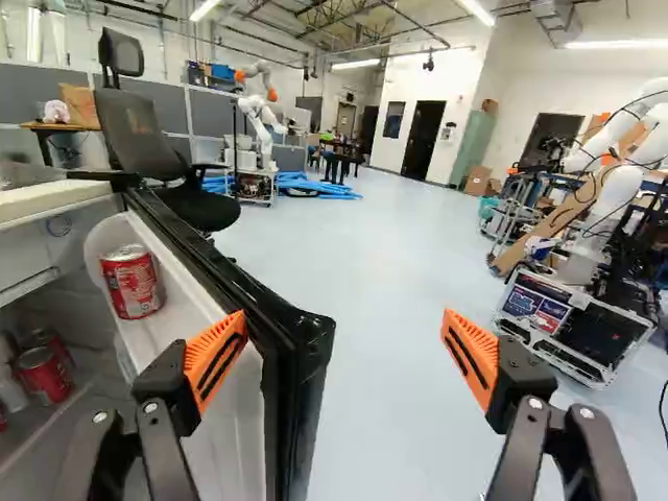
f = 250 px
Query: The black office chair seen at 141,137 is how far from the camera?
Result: The camera is separated from the black office chair seen at 141,137 by 1296 mm.
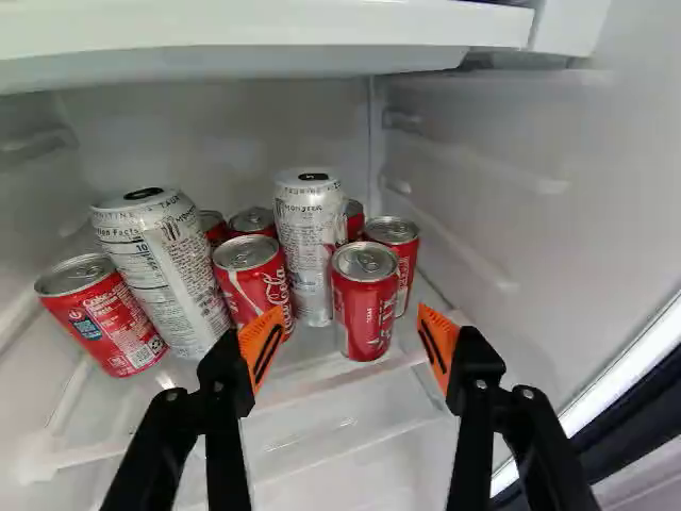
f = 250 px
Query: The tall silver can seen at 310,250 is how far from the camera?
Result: The camera is separated from the tall silver can seen at 310,250 by 225 mm.
